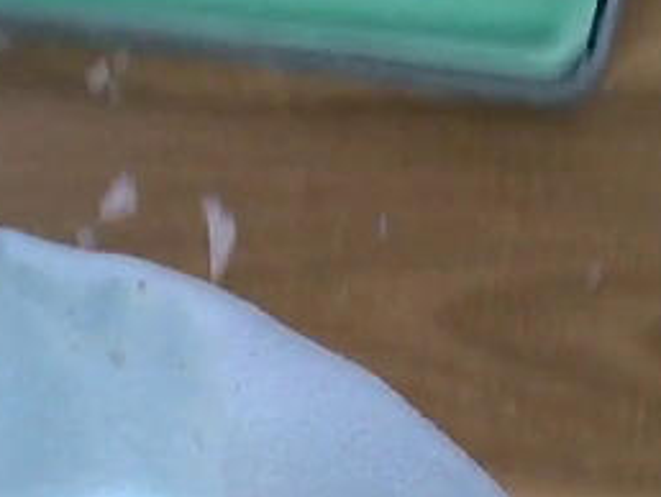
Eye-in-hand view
The spot at pixel <193, 260> or the spot at pixel <55, 454>, farther from camera? Answer: The spot at pixel <193, 260>.
Need the farther of the spot at pixel <652, 434> and the spot at pixel <83, 80> from the camera. Answer: The spot at pixel <83, 80>.
What's the depth to the spot at pixel <470, 83> (m)? Answer: Roughly 0.172 m.
